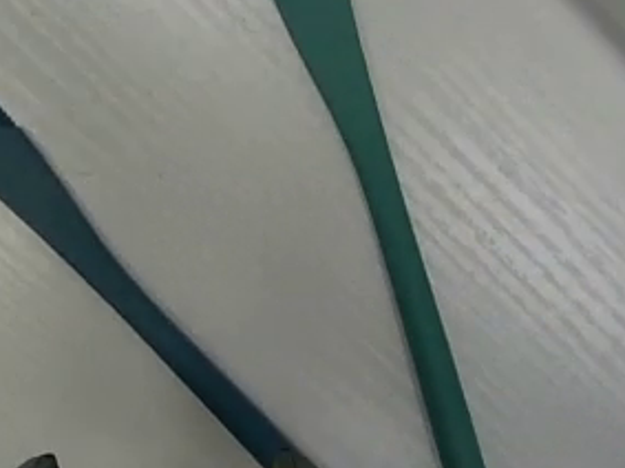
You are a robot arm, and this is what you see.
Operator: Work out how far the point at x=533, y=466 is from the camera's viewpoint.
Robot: approx. 18.9 cm
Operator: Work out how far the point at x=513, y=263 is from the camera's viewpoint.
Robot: approx. 18.3 cm
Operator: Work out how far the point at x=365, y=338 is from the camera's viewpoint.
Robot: approx. 18.3 cm
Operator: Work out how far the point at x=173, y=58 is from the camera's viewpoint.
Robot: approx. 17.4 cm
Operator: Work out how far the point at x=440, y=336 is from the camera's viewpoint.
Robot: approx. 18.2 cm
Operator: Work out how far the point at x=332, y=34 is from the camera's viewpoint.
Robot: approx. 17.4 cm
